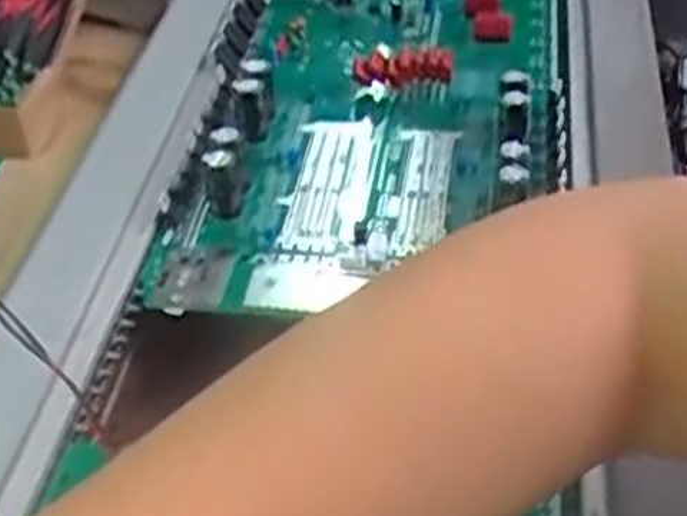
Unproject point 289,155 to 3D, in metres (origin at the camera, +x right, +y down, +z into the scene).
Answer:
(-0.026, -0.051, 0.501)

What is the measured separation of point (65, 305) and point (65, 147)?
0.465ft

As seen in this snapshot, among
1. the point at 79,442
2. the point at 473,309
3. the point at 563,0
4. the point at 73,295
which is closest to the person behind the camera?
the point at 473,309

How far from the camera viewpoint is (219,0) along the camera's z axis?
22.76 inches

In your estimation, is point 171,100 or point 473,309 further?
point 171,100

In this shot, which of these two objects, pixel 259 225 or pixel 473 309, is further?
pixel 259 225

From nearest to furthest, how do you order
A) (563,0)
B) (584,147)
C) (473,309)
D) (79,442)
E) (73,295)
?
(473,309), (79,442), (73,295), (584,147), (563,0)

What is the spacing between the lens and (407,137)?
52.0 centimetres

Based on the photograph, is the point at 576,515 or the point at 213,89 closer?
the point at 576,515

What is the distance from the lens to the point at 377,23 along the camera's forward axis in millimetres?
587

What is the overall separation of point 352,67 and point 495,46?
82mm

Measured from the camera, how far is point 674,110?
52.3cm

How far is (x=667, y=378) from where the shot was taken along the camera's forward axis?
247 millimetres

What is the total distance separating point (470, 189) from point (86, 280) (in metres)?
0.179

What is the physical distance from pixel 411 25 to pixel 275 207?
17.1cm

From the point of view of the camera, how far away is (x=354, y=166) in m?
0.497

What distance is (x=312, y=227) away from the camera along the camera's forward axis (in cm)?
45.7

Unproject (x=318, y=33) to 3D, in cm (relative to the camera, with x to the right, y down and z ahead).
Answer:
(-1.4, -12.7, 57.7)

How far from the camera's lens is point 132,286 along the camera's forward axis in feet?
1.421

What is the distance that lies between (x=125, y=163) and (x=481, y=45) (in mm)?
203

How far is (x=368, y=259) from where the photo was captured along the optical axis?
0.434 m

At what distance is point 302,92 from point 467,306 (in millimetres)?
290

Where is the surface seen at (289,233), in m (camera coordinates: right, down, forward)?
(-0.024, -0.011, 0.453)
